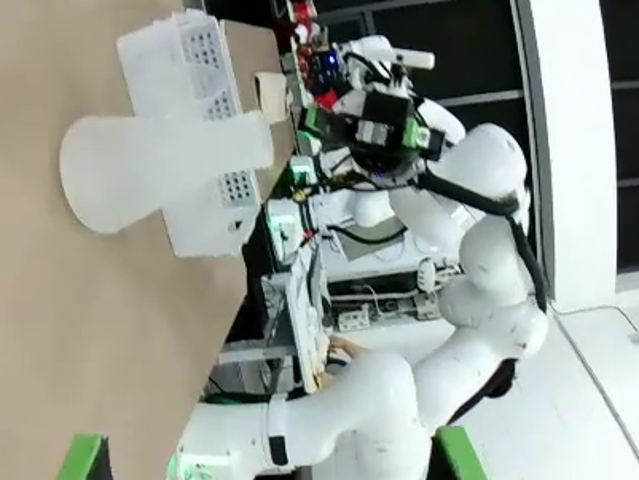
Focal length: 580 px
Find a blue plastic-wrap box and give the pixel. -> I can't find the blue plastic-wrap box in this picture.
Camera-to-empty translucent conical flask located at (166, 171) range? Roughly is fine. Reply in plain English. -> The empty translucent conical flask located at (166, 171) is at a depth of 443 millimetres.
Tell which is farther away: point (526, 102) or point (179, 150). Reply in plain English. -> Looking at point (526, 102) and point (179, 150), the one further back is point (526, 102).
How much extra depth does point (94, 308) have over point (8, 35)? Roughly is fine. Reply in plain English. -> The depth gap between point (8, 35) and the farther point (94, 308) is 82 millimetres.
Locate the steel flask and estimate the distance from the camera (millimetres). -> This photo doesn't show any steel flask.
